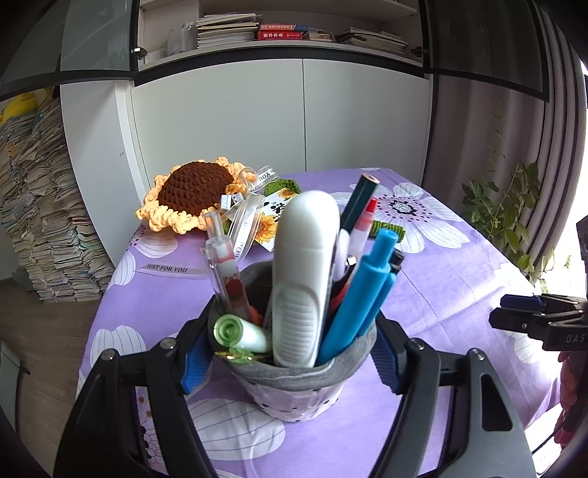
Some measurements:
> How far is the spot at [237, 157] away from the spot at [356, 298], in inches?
roughly 25.9 inches
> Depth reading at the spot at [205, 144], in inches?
roughly 22.9 inches
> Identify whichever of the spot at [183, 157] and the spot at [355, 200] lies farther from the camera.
the spot at [183, 157]
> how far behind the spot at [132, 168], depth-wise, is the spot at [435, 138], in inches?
roughly 9.8 inches
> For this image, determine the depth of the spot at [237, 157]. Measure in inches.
roughly 24.9 inches
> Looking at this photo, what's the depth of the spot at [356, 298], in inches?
roughly 2.5 inches
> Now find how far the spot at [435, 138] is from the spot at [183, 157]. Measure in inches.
roughly 37.9 inches
